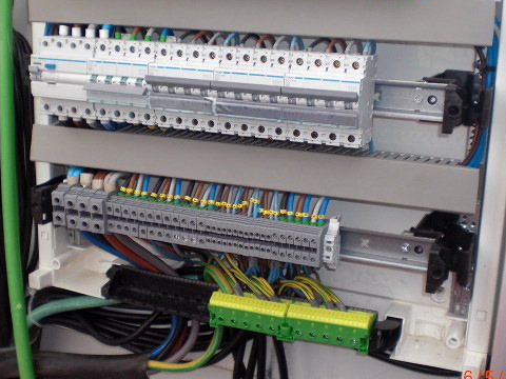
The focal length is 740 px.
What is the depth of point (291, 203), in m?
0.728
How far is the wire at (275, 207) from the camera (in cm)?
73.9
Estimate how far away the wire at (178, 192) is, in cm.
77.9
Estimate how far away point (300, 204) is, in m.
0.727
